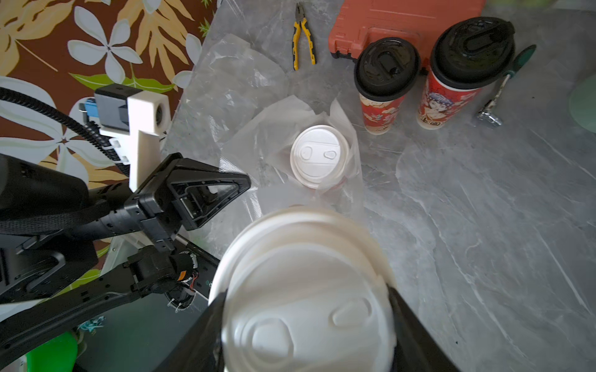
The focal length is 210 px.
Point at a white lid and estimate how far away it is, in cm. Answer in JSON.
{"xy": [319, 148], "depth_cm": 30.1}
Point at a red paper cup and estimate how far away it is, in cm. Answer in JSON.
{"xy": [444, 101], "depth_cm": 31.9}
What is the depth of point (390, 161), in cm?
44.1
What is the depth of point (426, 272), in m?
0.393
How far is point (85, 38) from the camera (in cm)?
46.3
